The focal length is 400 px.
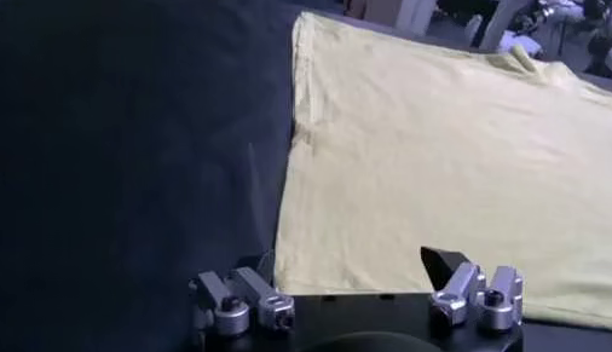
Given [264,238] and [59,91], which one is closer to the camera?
[264,238]

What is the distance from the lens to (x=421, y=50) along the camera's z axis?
57.4 centimetres

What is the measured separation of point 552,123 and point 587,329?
312 millimetres

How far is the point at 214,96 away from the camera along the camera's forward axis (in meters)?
0.388

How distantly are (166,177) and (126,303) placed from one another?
3.93 inches

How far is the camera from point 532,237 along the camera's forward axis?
0.321 meters

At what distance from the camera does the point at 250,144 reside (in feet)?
1.128

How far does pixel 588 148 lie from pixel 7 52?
0.629 m

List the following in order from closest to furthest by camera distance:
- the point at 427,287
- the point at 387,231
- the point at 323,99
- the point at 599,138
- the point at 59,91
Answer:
the point at 427,287 < the point at 387,231 < the point at 59,91 < the point at 323,99 < the point at 599,138

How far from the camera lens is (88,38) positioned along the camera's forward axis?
42.4 cm

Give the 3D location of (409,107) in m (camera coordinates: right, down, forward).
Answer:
(0.119, -0.079, 0.445)

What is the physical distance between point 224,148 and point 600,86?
26.65 inches

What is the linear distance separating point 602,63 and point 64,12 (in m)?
2.330

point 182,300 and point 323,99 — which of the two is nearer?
point 182,300

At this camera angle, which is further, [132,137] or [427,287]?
[132,137]

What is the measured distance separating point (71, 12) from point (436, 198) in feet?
1.454

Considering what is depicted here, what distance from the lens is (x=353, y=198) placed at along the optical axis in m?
0.313

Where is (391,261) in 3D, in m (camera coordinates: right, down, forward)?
(0.059, 0.059, 0.273)

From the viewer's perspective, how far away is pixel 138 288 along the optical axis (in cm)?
23.0

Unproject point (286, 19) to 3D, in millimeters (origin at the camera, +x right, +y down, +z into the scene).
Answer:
(-28, -225, 568)

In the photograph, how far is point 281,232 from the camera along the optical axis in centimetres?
27.6

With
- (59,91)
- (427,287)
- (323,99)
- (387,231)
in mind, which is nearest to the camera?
(427,287)

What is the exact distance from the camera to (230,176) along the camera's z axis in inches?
12.19
